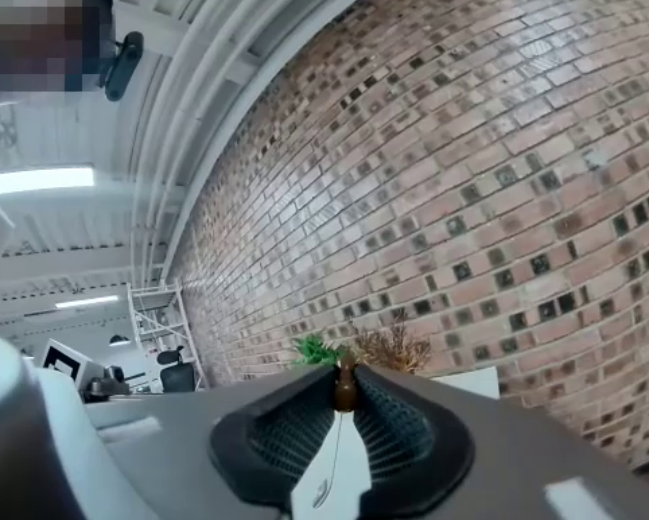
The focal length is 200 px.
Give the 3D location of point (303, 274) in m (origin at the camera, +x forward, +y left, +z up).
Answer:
(0.849, 0.088, -0.059)

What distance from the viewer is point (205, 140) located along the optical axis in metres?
1.553

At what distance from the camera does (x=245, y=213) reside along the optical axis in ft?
3.693

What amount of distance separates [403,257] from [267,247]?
26.53 inches

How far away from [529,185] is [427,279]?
372 millimetres

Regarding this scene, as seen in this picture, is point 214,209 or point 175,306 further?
point 175,306

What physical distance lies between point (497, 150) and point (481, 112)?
0.403ft

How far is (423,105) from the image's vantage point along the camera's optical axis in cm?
49.1

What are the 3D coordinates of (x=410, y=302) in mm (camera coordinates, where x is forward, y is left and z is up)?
(566, -255, -127)

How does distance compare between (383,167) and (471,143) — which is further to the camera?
(383,167)

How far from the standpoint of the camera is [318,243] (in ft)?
2.573

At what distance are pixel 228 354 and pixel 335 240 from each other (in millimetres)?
1379

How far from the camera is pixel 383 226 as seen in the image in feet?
2.005

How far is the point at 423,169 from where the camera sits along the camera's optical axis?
51.5cm

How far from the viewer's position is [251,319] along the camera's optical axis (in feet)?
3.818

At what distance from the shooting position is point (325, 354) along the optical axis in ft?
1.807

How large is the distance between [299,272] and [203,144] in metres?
1.637

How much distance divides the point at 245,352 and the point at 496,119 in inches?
65.47

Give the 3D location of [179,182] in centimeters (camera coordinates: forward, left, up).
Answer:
(193.3, 157.8, 83.7)

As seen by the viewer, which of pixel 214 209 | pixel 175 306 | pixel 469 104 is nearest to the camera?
pixel 469 104

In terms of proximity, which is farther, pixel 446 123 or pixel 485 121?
pixel 446 123

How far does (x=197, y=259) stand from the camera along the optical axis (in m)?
1.744

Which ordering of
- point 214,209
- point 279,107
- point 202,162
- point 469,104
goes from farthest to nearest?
point 202,162 → point 214,209 → point 279,107 → point 469,104
